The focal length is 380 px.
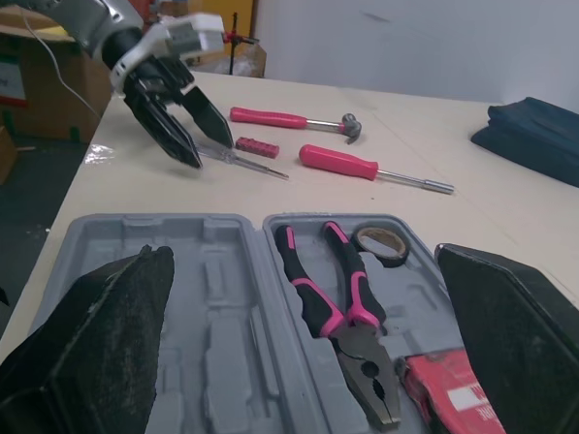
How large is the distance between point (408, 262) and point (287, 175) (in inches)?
6.39

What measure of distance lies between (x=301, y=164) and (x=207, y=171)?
107mm

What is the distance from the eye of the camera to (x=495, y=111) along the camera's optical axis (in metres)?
0.550

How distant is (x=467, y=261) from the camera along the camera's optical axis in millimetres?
88

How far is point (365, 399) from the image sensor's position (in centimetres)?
17.6

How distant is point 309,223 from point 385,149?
25.4cm

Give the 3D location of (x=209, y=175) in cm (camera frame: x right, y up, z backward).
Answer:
(-7.8, 4.0, -37.0)

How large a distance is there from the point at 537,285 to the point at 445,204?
13.92 inches

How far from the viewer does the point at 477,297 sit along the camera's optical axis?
8.3 cm

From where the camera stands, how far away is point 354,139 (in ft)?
1.650

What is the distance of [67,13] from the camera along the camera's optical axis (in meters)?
0.336

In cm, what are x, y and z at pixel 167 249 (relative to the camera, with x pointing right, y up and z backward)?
(-3.2, -0.9, -10.0)

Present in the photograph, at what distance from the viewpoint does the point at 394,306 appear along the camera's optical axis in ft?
0.794

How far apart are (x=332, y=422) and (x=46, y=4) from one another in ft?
1.305

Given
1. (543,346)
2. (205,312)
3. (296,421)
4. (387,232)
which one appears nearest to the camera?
(543,346)

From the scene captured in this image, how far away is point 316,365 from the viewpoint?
0.184 meters

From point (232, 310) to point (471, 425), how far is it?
0.131 m

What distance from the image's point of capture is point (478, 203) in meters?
0.415

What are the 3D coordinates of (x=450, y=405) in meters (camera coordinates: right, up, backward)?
(0.074, -0.087, -0.174)

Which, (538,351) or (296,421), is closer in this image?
(538,351)

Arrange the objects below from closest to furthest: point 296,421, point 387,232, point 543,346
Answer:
point 543,346 < point 296,421 < point 387,232

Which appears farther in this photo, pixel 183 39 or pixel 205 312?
pixel 183 39

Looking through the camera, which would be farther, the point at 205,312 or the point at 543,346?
the point at 205,312
